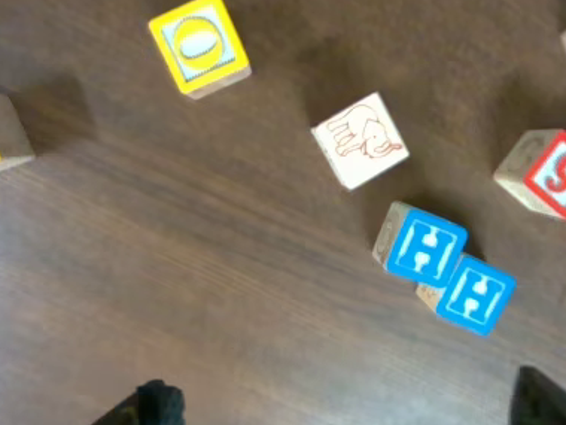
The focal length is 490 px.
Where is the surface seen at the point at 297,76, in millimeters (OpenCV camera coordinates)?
(7, -63, 231)

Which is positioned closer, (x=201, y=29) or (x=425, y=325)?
(x=201, y=29)

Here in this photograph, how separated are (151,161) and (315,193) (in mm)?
79

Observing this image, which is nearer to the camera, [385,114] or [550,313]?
[385,114]

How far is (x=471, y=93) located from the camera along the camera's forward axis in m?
0.23

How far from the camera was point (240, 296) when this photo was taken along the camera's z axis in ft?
0.80

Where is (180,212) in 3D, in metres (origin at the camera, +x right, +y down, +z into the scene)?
(-0.048, 0.000, 0.238)

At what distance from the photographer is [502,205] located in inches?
9.46

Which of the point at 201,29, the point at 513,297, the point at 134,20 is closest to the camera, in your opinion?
the point at 201,29

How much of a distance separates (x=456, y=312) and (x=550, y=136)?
91 millimetres

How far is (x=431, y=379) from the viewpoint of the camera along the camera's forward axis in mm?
252

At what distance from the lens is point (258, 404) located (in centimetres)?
25.3

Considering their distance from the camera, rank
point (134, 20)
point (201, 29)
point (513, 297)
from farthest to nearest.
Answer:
point (513, 297) > point (134, 20) > point (201, 29)

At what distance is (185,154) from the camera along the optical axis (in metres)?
0.23

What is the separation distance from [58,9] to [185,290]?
0.14 meters

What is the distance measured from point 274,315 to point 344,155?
0.09m

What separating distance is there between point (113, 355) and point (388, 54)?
200mm

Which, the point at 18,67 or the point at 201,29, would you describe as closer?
the point at 201,29

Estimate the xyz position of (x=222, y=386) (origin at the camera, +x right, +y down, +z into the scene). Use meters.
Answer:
(-0.031, 0.091, 0.251)

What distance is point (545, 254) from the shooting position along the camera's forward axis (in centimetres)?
24.4

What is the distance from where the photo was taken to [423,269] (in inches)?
8.38

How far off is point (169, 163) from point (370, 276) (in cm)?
11.3

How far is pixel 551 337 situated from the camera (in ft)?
0.82
